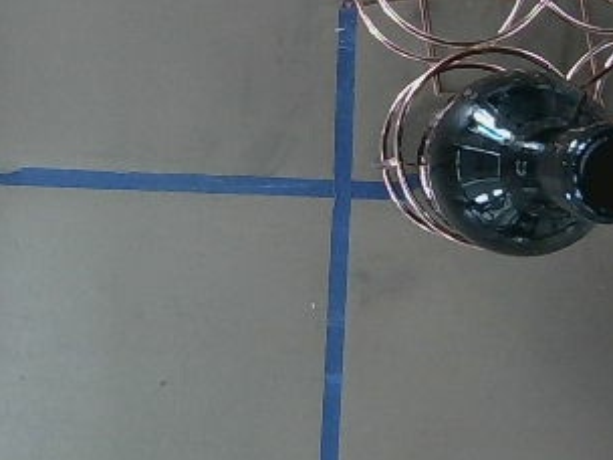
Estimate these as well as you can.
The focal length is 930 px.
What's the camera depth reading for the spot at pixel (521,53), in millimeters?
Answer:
418 mm
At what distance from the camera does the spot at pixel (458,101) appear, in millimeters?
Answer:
362 mm
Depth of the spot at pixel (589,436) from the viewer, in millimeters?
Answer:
520 mm
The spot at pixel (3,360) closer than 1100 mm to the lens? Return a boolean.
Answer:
true
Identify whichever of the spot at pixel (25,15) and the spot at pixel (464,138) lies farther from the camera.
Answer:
the spot at pixel (25,15)
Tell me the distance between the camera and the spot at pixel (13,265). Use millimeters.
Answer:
510 mm
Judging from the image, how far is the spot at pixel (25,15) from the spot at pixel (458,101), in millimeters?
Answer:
261 mm
